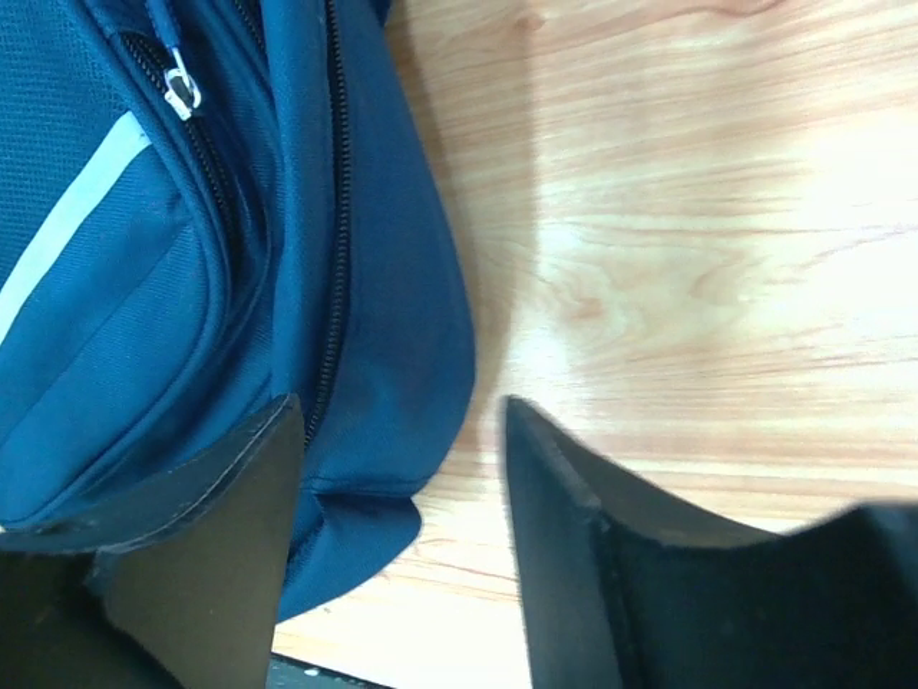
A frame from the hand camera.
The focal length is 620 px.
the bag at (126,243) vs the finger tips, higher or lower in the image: Higher
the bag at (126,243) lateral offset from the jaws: Left: 0.066m
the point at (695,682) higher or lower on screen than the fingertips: Lower
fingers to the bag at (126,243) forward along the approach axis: 0.041m
